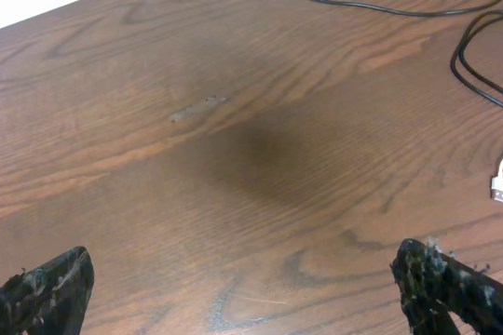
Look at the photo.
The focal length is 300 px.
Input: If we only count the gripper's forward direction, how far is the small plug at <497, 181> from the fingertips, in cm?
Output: 22.9
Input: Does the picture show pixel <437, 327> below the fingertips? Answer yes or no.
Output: Yes
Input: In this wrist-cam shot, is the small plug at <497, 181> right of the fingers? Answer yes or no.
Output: Yes
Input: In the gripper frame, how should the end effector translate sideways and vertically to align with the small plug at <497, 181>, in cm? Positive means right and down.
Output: 29.4, 8.5
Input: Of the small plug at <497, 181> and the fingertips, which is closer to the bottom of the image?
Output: The fingertips
